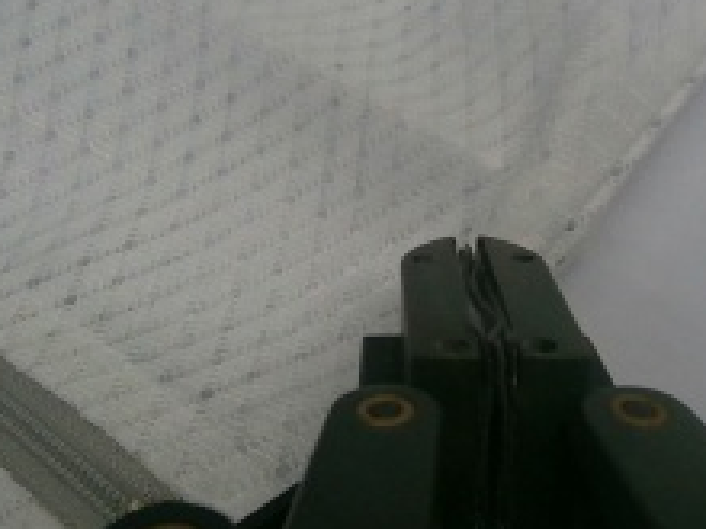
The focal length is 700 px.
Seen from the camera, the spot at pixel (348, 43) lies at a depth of 0.16 m.
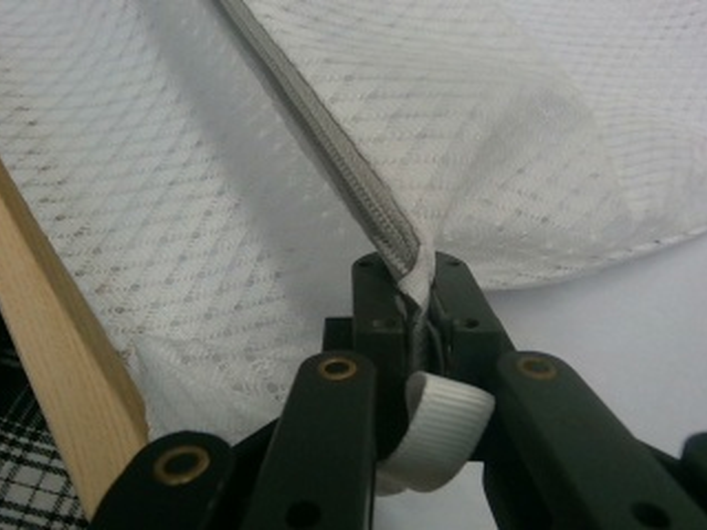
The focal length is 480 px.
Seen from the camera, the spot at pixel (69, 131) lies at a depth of 0.15 m.
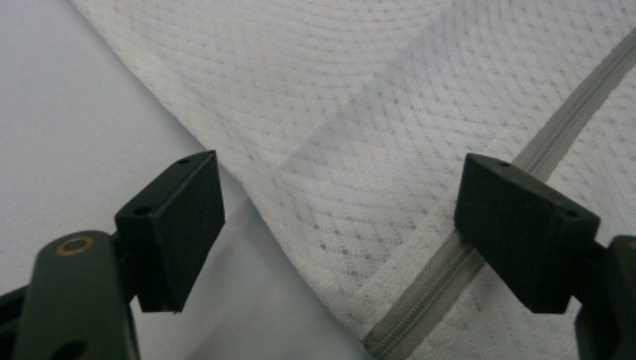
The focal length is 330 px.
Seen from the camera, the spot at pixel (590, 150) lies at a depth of 0.13 m.
